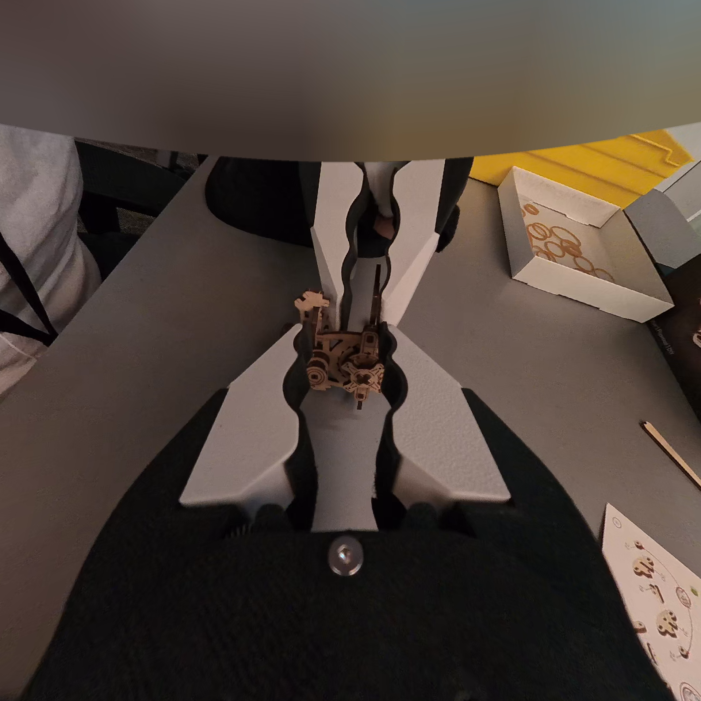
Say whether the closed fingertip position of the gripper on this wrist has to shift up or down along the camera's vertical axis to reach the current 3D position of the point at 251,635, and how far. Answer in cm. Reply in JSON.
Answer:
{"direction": "down", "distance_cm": 5.4}

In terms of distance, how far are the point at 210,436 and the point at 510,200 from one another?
1.400ft

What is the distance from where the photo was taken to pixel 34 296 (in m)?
0.191

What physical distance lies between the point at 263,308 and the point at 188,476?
0.171 meters

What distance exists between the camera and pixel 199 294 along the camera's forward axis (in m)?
0.216

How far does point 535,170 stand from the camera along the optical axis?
0.392 meters

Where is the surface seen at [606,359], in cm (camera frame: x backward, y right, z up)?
(-29.2, 25.4, -0.9)

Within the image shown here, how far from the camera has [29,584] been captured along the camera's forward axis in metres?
0.125

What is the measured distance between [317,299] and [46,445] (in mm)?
157

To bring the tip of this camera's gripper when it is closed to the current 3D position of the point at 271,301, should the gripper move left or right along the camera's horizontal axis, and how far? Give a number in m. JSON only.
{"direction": "left", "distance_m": 0.060}

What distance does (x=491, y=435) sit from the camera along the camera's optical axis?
77 mm

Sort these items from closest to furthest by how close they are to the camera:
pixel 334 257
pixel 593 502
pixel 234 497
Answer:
pixel 234 497
pixel 334 257
pixel 593 502

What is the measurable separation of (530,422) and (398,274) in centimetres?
17.1

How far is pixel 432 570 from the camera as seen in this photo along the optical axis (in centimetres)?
4.8

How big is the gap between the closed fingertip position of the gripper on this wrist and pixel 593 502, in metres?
0.220

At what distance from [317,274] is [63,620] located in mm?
236

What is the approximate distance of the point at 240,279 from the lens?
0.232m

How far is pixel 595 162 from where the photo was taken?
37.2cm

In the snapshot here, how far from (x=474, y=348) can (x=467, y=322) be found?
2.8 cm

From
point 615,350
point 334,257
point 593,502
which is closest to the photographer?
point 334,257

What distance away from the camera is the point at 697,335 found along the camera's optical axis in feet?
0.957

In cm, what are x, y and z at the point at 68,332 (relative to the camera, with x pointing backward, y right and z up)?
(-18.0, -17.3, 1.1)

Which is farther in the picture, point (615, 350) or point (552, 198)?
point (552, 198)

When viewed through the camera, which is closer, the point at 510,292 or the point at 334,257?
the point at 334,257

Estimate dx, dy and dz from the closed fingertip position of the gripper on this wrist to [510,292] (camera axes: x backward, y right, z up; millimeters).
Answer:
(-154, 169, 47)

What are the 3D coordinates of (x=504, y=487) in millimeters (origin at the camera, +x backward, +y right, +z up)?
(-65, 34, -30)
